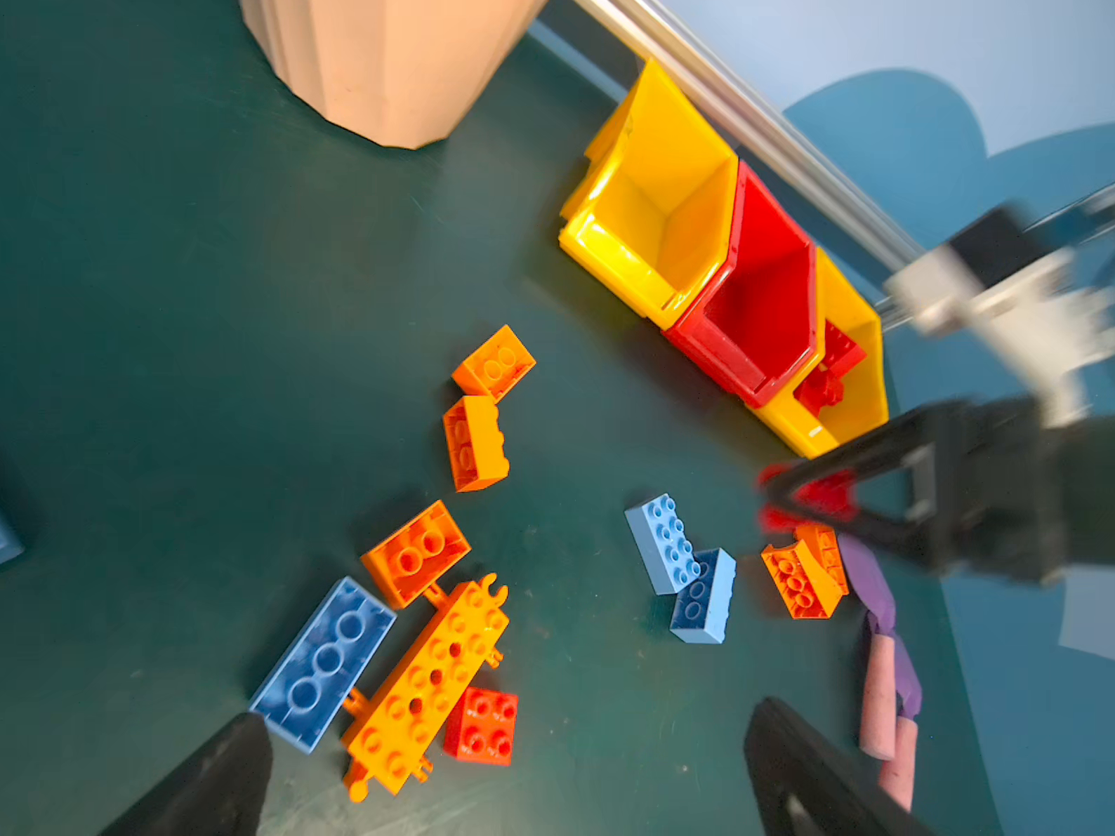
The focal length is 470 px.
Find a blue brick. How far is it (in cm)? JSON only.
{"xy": [298, 700], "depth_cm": 20.8}
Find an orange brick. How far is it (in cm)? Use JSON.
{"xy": [429, 545], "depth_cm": 26.3}
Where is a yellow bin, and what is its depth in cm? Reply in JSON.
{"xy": [649, 208], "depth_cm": 47.3}
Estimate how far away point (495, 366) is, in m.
0.31
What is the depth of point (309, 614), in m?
0.23
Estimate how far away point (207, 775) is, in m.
0.07
